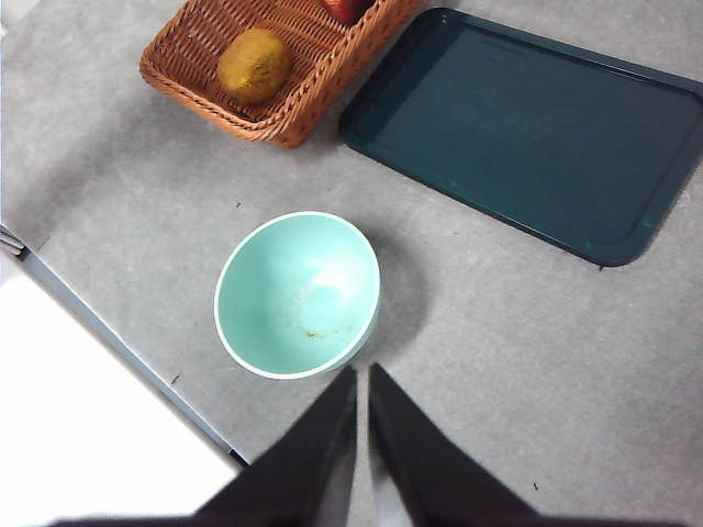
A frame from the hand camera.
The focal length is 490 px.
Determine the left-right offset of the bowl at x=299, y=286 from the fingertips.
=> left by 0.049 m
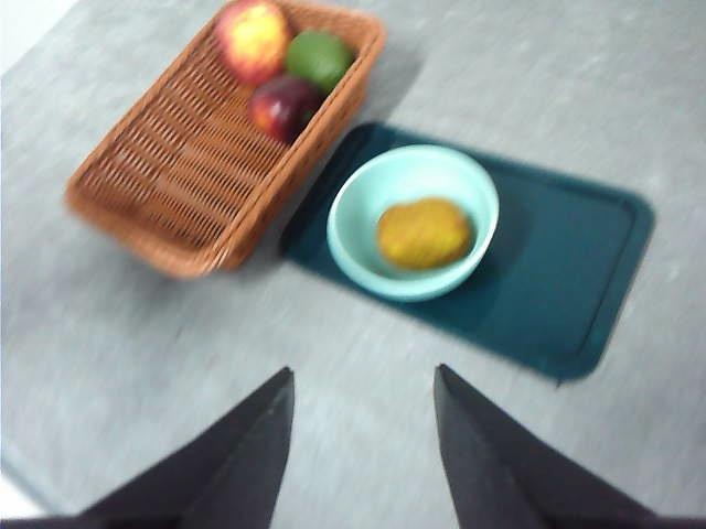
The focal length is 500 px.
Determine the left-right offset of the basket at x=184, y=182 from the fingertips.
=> left by 0.174 m
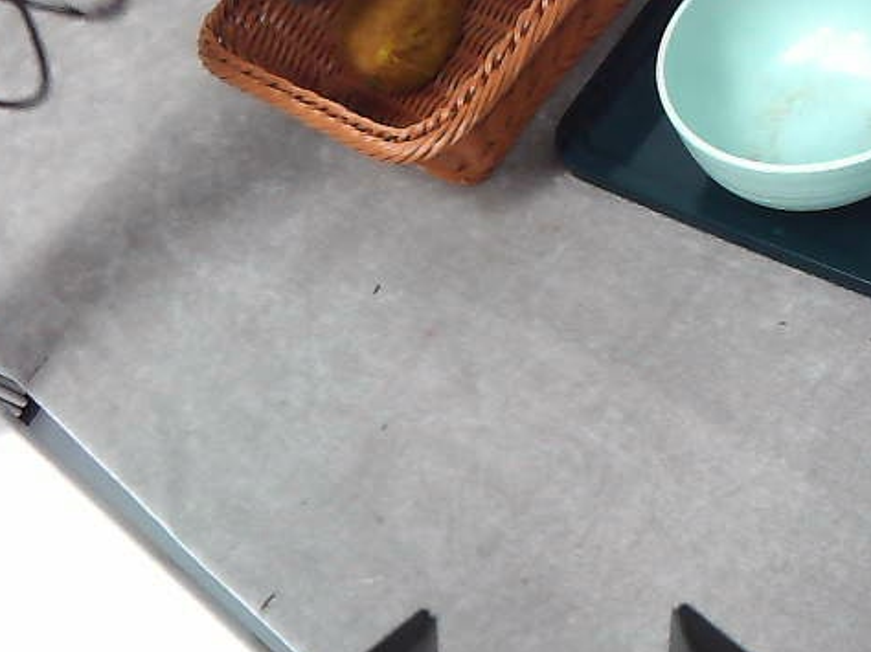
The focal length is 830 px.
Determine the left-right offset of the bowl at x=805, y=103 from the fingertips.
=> right by 0.113 m
